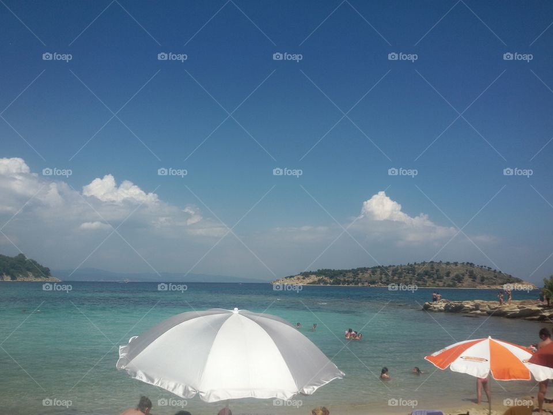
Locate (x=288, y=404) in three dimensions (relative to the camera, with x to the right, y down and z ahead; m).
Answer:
(0.35, 5.55, 12.70)

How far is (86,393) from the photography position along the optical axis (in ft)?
45.3

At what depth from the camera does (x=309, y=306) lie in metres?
59.9

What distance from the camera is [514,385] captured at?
15633mm

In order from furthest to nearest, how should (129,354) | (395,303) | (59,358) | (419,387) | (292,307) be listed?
1. (395,303)
2. (292,307)
3. (59,358)
4. (419,387)
5. (129,354)

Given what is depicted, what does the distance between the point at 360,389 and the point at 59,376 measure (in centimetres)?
1066

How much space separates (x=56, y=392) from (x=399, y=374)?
39.5ft

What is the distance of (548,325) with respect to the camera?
36562 mm

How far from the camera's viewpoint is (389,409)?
499 inches

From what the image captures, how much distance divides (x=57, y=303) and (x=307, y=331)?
37.4 m

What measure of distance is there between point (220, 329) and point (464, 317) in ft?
149

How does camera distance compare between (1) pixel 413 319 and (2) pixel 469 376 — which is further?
(1) pixel 413 319

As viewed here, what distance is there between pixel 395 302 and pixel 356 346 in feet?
183

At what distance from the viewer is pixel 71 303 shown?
5519 cm

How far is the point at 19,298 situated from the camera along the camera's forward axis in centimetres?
6056

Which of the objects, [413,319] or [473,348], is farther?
[413,319]

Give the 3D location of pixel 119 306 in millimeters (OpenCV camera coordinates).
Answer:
(-18493, 11639, 53000)

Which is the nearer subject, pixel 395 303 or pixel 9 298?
pixel 9 298

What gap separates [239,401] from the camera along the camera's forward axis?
13.0 meters

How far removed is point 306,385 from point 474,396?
35.2 ft

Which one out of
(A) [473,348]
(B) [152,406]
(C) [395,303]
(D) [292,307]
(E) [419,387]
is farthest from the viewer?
(C) [395,303]

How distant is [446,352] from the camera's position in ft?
28.6

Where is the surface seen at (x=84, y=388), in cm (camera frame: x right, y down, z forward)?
(-612, 579, 1438)
